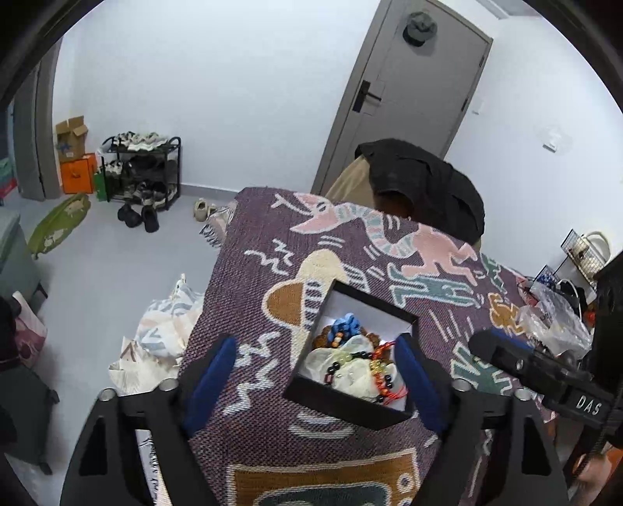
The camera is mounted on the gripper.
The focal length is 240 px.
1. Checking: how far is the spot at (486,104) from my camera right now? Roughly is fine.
about 1015 millimeters
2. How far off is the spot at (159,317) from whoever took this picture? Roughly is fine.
about 456 millimeters
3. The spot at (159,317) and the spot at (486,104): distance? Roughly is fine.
about 2058 millimeters
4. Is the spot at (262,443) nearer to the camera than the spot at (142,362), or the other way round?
the spot at (262,443)
